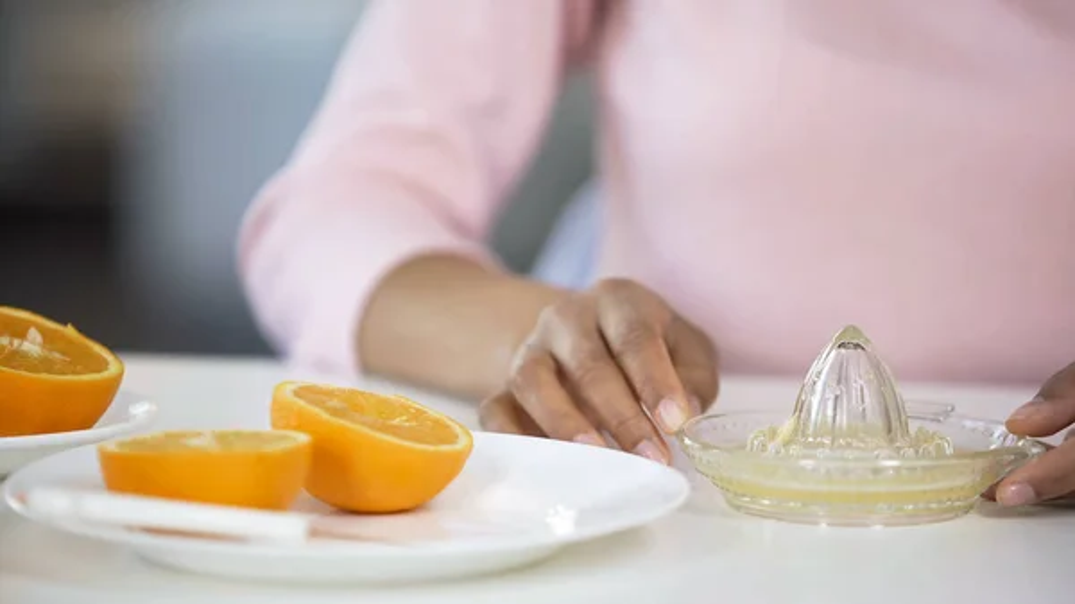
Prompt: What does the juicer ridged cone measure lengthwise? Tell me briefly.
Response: around 8.1 cm

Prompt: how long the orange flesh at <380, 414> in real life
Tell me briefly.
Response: 6.5 cm, roughly.

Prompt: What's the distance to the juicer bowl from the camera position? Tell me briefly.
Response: 86.3 cm.

